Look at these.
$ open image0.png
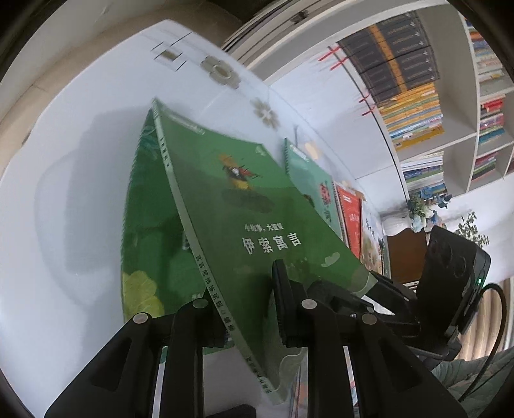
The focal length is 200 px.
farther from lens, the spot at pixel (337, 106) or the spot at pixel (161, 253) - the spot at pixel (337, 106)
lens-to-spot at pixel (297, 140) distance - 38.3 centimeters
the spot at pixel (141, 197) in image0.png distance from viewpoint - 13.0 centimeters
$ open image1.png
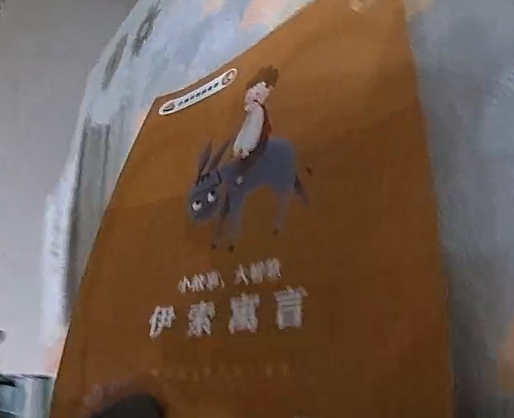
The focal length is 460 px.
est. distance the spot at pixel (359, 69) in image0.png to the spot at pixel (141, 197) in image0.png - 47.2 centimeters
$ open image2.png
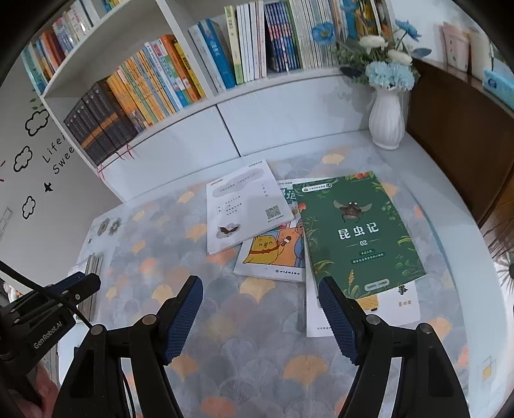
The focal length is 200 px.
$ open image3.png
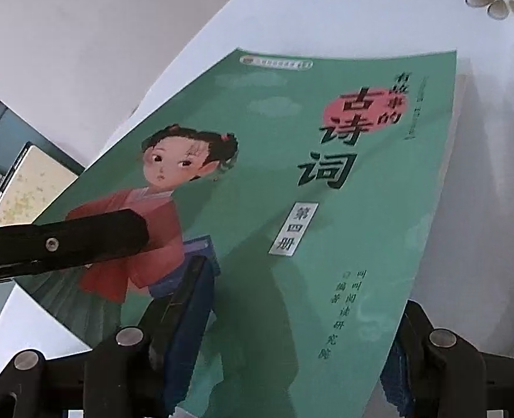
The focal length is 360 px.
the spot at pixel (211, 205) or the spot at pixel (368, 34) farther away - the spot at pixel (368, 34)
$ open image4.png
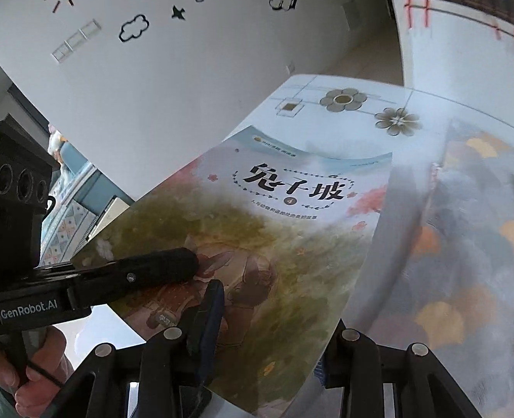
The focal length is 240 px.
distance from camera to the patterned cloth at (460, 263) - 15.6 centimeters
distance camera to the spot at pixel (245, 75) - 134.1 centimeters
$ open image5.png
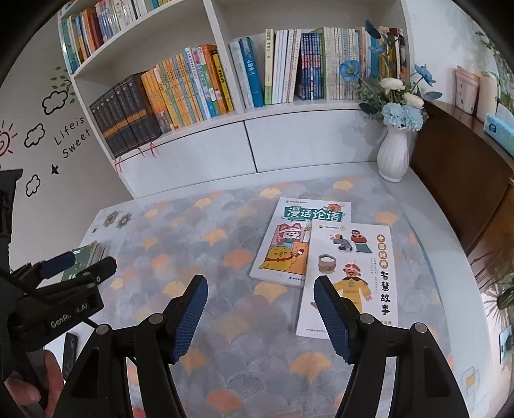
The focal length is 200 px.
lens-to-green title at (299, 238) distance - 37.2 centimeters
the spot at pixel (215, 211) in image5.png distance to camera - 49.4 centimeters
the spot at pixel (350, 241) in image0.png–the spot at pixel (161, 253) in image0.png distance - 38.0 centimeters
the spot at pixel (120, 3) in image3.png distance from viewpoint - 98.2 centimeters
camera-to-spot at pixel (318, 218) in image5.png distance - 39.3 centimeters
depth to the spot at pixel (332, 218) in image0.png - 36.3 centimeters
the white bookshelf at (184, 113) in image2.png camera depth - 41.2 centimeters
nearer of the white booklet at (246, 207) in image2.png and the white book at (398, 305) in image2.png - the white book
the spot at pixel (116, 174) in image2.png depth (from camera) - 52.5 centimeters
